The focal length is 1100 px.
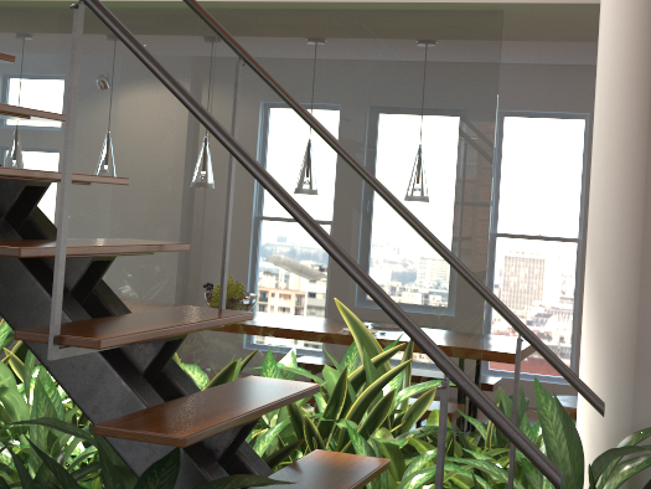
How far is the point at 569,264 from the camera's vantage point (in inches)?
342

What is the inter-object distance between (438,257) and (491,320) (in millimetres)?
4764

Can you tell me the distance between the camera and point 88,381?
249cm

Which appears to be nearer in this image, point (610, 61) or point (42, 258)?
point (42, 258)

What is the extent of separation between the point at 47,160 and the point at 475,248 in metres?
1.93

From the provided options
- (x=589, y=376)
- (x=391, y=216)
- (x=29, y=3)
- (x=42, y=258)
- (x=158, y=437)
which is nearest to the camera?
(x=158, y=437)

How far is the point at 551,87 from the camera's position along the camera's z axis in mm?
8626

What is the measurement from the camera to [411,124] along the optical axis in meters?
4.27

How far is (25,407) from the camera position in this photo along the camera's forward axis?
365 cm

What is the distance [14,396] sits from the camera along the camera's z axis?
3.60 meters

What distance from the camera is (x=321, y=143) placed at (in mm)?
4395

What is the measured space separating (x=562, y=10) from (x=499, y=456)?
1.65 meters

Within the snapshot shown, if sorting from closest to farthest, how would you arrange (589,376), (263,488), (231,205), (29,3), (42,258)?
(263,488)
(42,258)
(231,205)
(589,376)
(29,3)

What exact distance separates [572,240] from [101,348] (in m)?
6.88

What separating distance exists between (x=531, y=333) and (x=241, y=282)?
202cm

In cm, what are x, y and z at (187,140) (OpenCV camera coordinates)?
(-57, -43, 459)

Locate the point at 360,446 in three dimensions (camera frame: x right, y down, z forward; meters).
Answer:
(0.10, 0.58, 3.24)

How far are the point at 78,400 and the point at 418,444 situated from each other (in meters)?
1.38

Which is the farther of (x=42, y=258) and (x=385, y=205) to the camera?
(x=385, y=205)

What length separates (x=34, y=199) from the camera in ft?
9.00

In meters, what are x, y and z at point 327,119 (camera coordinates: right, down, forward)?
(0.01, -0.50, 4.39)

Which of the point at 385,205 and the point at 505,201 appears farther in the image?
the point at 505,201

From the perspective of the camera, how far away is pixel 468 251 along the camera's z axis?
4203mm
